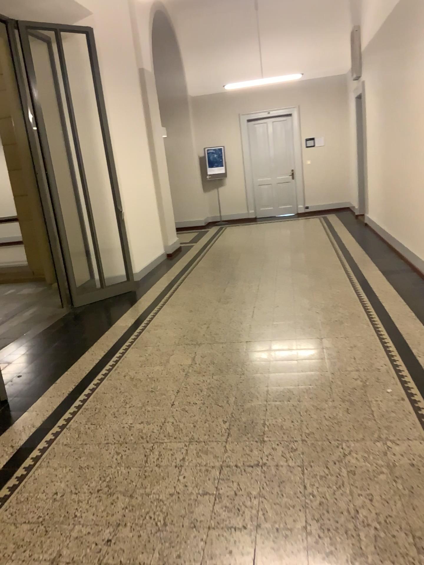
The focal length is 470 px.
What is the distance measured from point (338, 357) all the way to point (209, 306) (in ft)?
5.65

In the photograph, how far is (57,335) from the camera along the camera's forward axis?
4.53 meters

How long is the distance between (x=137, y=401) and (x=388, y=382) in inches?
63.3

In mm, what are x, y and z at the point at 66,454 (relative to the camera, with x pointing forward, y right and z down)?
(2602, -799, 985)

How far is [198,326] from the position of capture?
170 inches

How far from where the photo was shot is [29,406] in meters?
3.20

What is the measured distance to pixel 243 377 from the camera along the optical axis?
3.24 m

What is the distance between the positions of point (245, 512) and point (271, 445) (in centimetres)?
47

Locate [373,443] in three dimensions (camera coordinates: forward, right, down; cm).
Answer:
(237, 81, 84)

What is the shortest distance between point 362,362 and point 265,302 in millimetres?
1622

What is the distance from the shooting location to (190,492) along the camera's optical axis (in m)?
2.18

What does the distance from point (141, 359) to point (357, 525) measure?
2.21m

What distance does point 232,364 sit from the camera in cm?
347

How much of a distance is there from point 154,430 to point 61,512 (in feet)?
2.27

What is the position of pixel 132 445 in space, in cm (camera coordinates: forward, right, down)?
(260, -43, 93)

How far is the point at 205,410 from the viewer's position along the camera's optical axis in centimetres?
287

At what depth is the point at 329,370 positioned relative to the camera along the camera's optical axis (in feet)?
10.5

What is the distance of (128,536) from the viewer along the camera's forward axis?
1.96 metres

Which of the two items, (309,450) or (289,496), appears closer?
(289,496)
